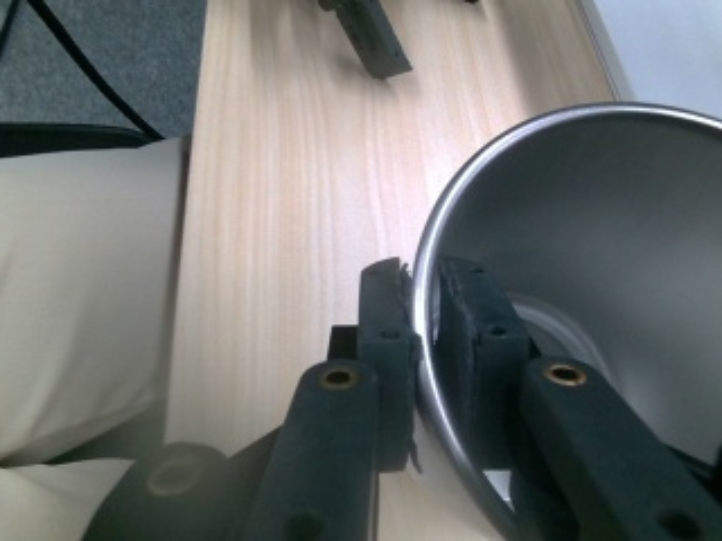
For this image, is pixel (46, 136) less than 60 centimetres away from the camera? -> Yes
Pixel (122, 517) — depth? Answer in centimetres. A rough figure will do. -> Approximately 5 centimetres
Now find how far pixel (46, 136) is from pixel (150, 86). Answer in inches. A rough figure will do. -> Approximately 29 inches
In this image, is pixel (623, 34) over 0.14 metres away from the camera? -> Yes
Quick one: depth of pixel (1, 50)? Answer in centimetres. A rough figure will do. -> Approximately 108 centimetres
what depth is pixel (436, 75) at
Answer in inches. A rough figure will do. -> Approximately 10 inches
